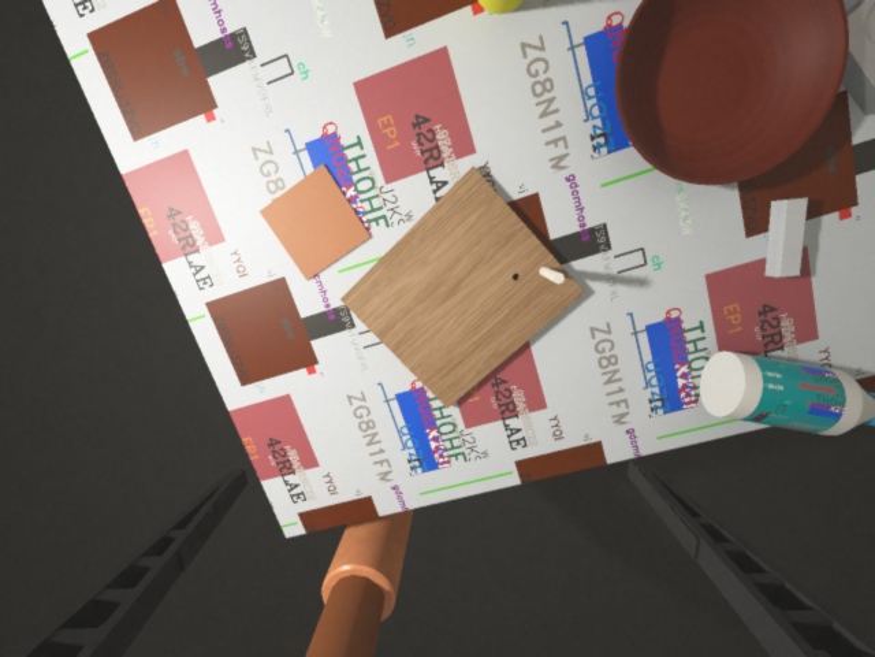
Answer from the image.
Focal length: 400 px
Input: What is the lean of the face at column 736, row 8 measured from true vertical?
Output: 58 degrees
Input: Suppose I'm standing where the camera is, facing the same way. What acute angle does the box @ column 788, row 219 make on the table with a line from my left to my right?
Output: 85 degrees
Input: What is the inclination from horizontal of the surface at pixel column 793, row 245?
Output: 0 degrees
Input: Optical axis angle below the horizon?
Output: 76 degrees
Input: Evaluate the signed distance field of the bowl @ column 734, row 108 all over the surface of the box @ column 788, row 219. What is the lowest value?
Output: 0.04 metres
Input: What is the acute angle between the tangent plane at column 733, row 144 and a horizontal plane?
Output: 32 degrees
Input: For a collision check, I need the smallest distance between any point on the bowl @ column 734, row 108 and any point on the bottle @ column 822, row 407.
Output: 0.15 metres
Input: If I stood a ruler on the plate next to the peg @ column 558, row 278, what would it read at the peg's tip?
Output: 0.06 metres
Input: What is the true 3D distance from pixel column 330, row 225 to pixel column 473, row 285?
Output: 0.16 metres
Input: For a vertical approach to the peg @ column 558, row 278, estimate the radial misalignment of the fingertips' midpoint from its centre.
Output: 0.08 metres
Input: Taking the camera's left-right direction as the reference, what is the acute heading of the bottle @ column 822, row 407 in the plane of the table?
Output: 9 degrees
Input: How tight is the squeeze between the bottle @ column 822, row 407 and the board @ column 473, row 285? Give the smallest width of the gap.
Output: 0.14 metres
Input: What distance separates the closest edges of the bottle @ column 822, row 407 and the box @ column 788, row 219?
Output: 0.07 metres
